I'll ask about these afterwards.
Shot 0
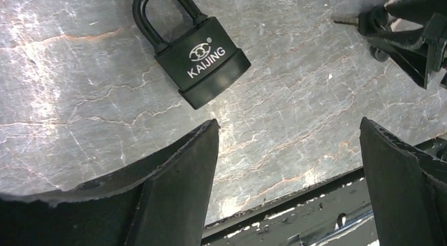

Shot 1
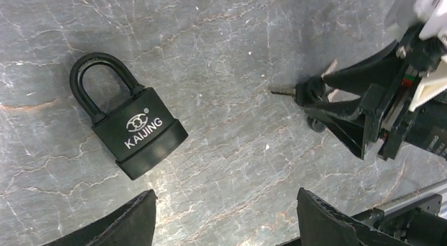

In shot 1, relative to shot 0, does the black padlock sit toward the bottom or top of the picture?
bottom
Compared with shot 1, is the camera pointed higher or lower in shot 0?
lower
